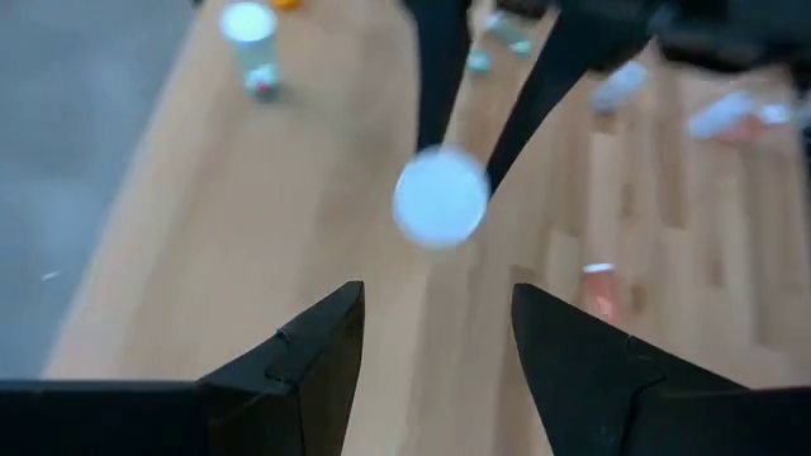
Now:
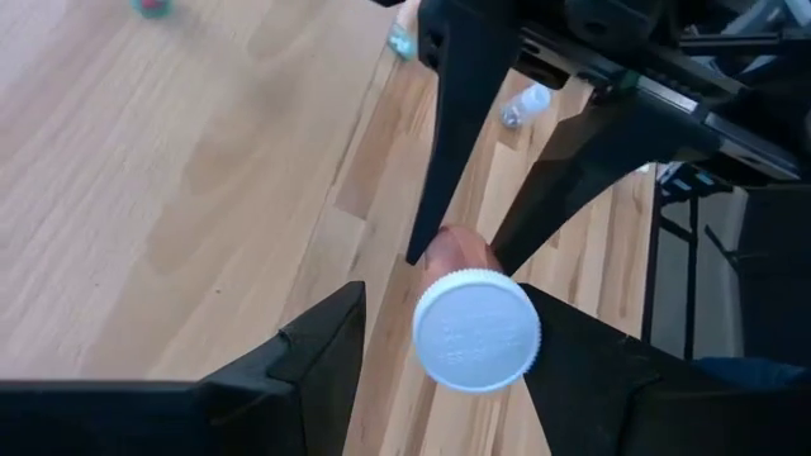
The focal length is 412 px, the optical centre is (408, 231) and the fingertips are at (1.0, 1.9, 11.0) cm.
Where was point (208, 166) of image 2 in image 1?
[330, 216]
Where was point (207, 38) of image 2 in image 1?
[312, 106]
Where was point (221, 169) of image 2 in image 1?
[341, 216]
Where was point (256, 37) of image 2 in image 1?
[352, 94]
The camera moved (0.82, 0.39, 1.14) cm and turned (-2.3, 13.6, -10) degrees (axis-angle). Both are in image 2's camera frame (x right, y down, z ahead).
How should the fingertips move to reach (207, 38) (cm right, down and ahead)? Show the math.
Same point in image 1: (312, 106)
Lens distortion: small, but the parallax is too slight for a reliable depth
Estimated depth ≈ 24.5 cm
Right of the camera ≈ -12.1 cm
Down from the camera ≈ -11.6 cm
From the fingertips = (right, down, depth) - fingertips = (-12.1, -11.6, 24.5) - (1.0, 1.9, 11.0) = (-13.1, -13.5, 13.5) cm
Between the fingers? no
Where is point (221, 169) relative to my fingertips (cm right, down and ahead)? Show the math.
Same point in image 1: (341, 216)
Lens distortion: small, but the parallax is too slight for a reliable depth
Estimated depth ≈ 23.7 cm
Right of the camera = (x - centre x) · depth / focal length = (221 - 408) · 23.7 / 412 = -10.8 cm
Down from the camera = (y - centre y) · depth / focal length = (169 - 231) · 23.7 / 412 = -3.6 cm
From the fingertips = (right, down, depth) - fingertips = (-10.8, -3.6, 23.7) - (1.0, 1.9, 11.0) = (-11.8, -5.5, 12.7) cm
Between the fingers? no
